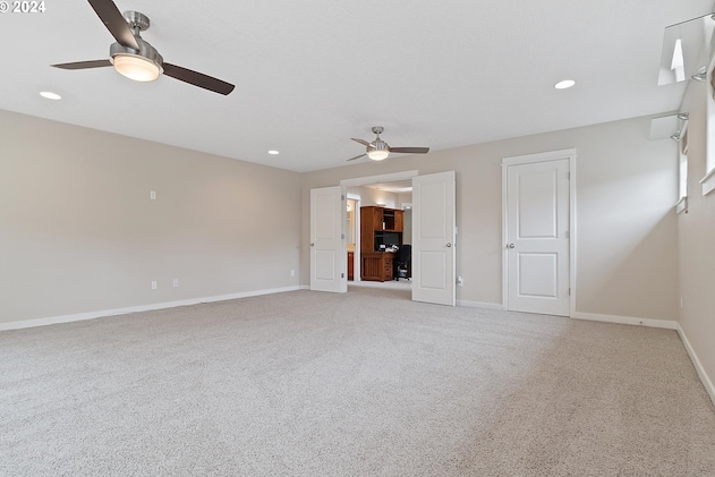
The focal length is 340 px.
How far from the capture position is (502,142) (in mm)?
5193

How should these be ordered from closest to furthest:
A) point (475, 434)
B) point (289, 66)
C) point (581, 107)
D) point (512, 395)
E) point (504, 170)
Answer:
point (475, 434)
point (512, 395)
point (289, 66)
point (581, 107)
point (504, 170)

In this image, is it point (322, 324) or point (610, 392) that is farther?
point (322, 324)

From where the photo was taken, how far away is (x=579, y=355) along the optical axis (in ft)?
10.0

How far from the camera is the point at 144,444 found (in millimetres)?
1693

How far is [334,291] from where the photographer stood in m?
7.01

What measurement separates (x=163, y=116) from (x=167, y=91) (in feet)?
2.76

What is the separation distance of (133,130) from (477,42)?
461 centimetres

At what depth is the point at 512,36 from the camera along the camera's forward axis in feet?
8.52

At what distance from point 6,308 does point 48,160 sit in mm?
1860

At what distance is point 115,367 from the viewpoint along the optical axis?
2.77 metres

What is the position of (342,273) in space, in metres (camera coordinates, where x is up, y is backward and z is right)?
(-0.72, -7.04, -0.31)

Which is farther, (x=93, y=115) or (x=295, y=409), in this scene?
(x=93, y=115)

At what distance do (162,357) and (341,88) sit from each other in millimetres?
3028

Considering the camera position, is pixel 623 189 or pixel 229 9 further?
pixel 623 189

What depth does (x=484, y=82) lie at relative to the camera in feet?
10.9

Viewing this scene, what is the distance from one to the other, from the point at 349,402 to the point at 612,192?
167 inches

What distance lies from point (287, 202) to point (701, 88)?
6.35 meters

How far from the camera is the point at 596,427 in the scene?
6.10ft

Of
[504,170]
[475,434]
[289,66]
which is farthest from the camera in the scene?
[504,170]

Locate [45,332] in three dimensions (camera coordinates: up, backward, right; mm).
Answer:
(-1072, -3899, -3554)

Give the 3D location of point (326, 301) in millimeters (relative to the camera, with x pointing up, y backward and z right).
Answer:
(-1088, -5874, -527)

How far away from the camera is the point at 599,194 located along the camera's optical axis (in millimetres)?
4411
